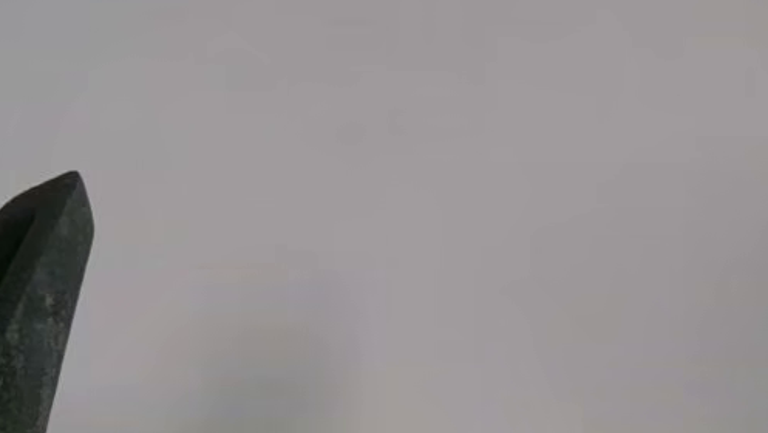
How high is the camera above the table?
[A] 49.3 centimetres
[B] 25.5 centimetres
[B]

